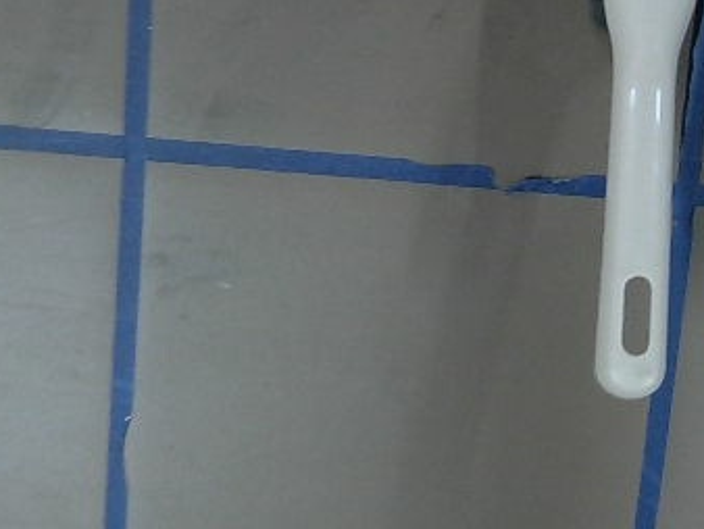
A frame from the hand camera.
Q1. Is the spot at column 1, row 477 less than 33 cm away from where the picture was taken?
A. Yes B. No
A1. B

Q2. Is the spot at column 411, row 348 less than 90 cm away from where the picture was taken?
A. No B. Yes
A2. B

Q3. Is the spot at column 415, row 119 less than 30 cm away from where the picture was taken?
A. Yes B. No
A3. B

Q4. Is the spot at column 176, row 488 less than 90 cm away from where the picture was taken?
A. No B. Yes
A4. B

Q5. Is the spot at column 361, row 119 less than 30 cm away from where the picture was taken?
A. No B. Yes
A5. A

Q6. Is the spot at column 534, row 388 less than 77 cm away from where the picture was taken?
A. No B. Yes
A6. B

